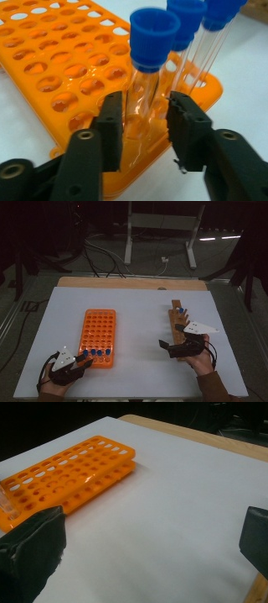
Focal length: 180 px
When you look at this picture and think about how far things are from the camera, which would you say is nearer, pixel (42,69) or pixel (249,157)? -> Pixel (249,157).
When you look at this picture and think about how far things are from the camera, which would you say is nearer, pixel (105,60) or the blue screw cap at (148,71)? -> The blue screw cap at (148,71).
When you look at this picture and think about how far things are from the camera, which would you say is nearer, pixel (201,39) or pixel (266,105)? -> Pixel (201,39).
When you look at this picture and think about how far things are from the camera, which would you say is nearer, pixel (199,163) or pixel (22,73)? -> Pixel (199,163).
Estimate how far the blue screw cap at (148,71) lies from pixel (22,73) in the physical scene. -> 11.5 centimetres.
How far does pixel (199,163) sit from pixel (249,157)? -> 2.2 centimetres.
